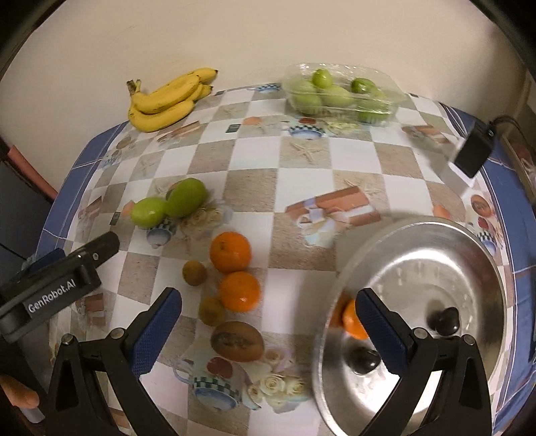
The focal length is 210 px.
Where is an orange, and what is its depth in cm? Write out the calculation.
Location: (239, 288)
Edge pixels: (219, 291), (260, 291)
Size in the image = 260 − 219 = 41 px
True size ≈ 3.4 cm
Distance from the camera = focal length × true size ÷ size in the image = 210 × 3.4 ÷ 41 = 17.4 cm
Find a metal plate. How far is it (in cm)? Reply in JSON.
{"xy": [427, 267], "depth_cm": 16.1}
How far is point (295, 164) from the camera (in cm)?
24.0
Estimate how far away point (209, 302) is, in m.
0.17
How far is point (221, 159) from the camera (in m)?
0.27
